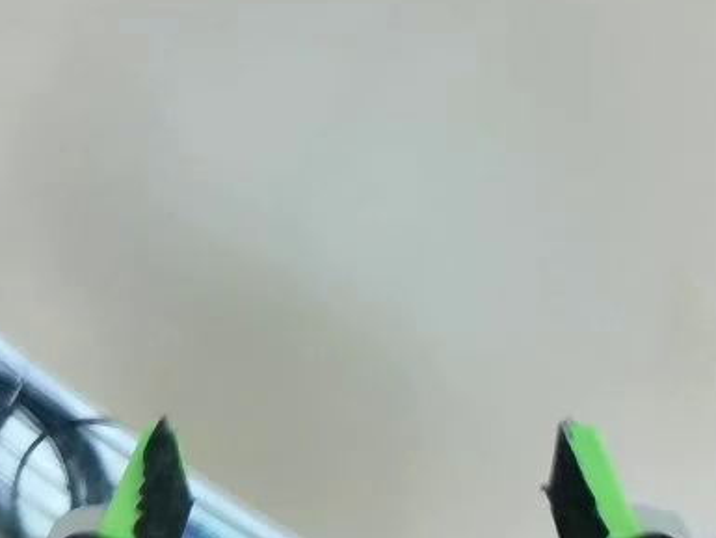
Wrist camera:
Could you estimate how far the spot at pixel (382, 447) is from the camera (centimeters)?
39.0cm
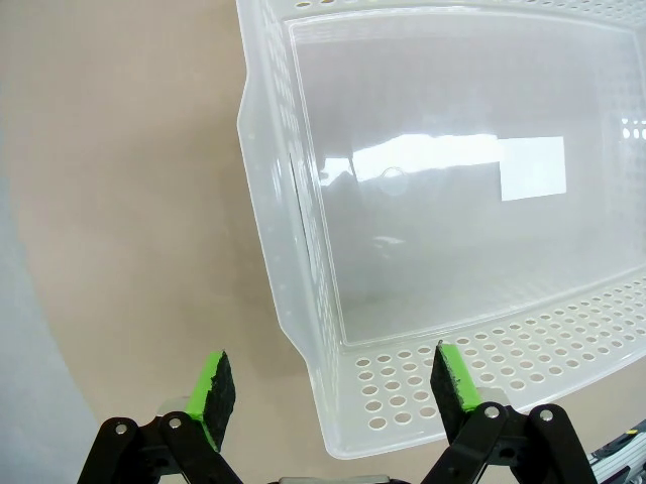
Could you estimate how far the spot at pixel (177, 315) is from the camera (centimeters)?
20.2cm
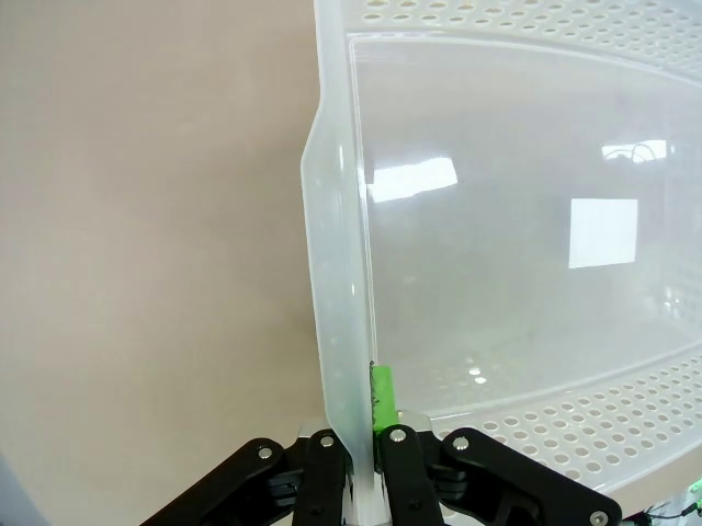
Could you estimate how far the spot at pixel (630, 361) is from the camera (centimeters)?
20.2cm
